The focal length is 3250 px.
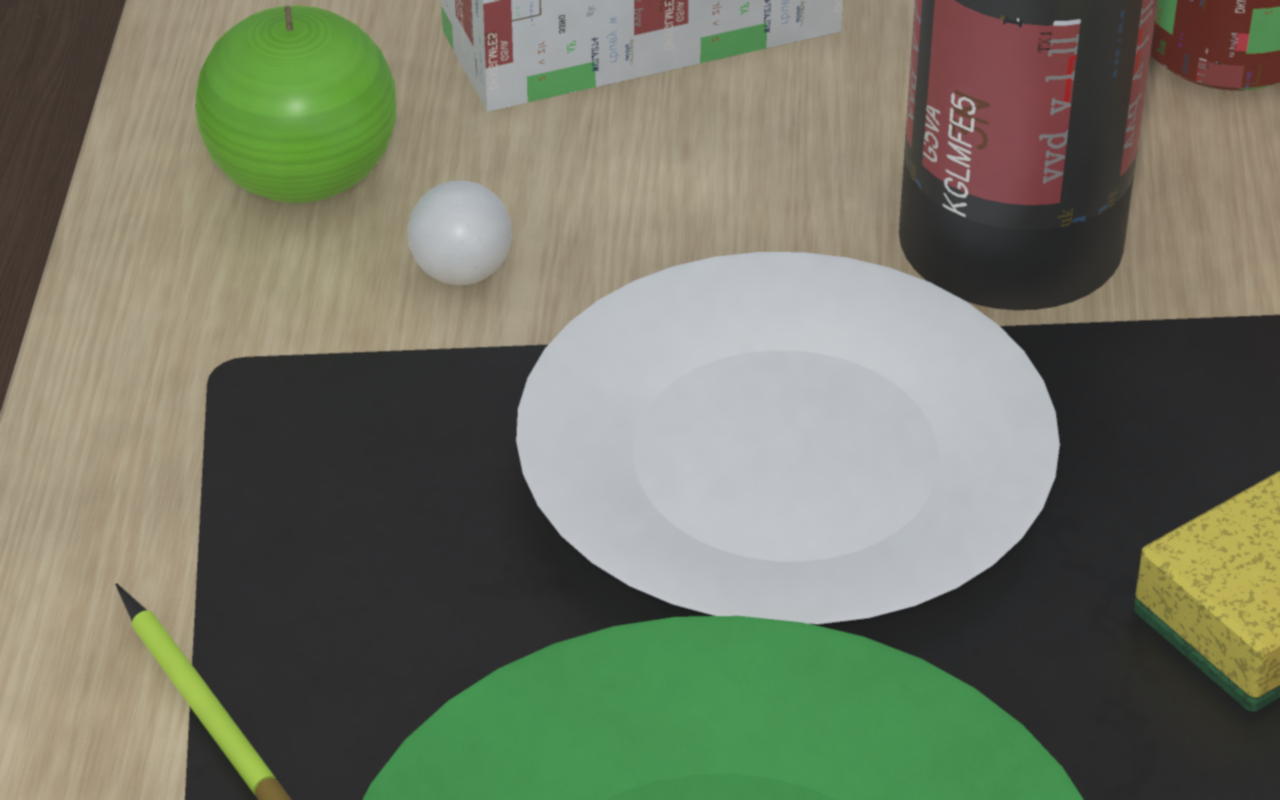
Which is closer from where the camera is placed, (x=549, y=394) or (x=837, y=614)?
(x=837, y=614)

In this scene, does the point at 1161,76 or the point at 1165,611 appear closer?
the point at 1165,611

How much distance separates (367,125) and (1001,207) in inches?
9.66

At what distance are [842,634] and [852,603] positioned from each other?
25 millimetres

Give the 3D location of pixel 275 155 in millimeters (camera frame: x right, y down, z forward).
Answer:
(-139, -93, 1243)

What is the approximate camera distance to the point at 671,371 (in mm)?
1204

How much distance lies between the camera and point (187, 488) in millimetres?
1168

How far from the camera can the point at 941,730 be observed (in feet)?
3.471

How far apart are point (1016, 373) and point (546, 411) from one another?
0.172m

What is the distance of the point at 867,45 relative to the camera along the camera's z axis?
53.67 inches

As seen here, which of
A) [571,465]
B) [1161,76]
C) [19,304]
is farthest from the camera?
[19,304]

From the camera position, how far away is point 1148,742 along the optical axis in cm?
107.8

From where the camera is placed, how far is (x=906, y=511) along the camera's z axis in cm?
115.2

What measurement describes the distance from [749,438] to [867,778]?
0.550 ft

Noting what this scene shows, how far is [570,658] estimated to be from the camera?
1.075 meters

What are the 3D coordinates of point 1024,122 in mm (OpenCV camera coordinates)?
(139, -101, 1179)

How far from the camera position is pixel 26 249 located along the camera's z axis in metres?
2.279
